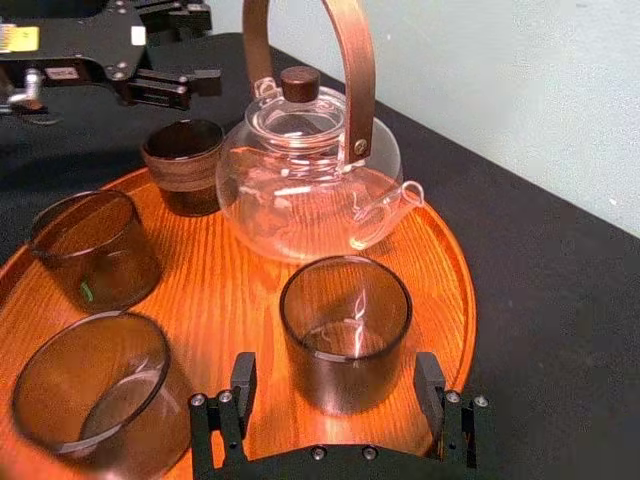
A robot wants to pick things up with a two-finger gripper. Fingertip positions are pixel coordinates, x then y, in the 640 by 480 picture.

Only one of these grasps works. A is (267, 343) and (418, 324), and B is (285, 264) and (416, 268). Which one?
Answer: A

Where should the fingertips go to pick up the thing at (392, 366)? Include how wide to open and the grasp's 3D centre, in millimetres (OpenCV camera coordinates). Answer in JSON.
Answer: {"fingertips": [[265, 333], [425, 338]], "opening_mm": 88, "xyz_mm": [12, 50, 216]}

